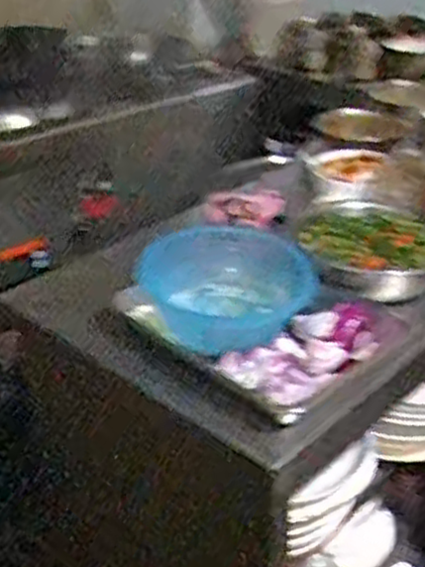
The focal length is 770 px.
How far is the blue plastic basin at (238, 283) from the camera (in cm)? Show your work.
Edges: (133, 282), (320, 282)
True size ~ 29.3 cm
Size in pixels = 320 - 133 = 187 px
Distance = focal length * true size / size in pixels = 770 * 29.3 / 187 = 120.6 cm
